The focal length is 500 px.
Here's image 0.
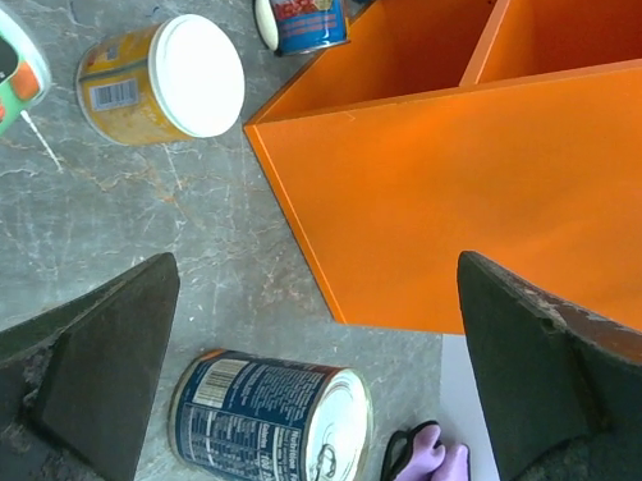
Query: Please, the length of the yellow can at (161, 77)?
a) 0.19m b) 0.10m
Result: b) 0.10m
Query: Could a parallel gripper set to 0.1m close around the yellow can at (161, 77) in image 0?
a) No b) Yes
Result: b) Yes
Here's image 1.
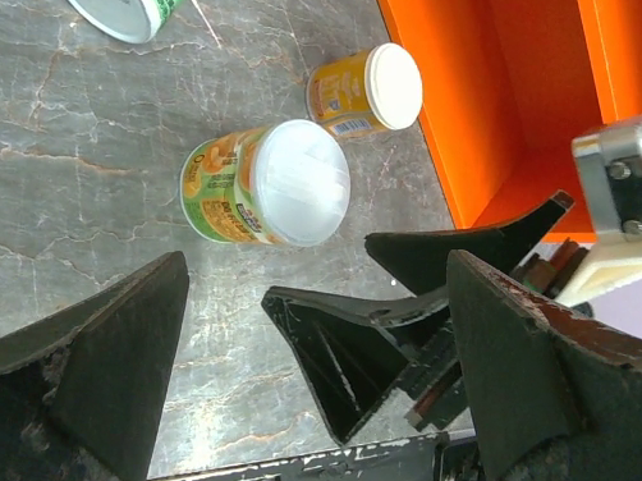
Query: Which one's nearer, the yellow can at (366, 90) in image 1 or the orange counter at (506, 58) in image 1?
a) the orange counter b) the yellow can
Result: b) the yellow can
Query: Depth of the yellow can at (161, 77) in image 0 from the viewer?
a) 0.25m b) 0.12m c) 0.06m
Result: a) 0.25m
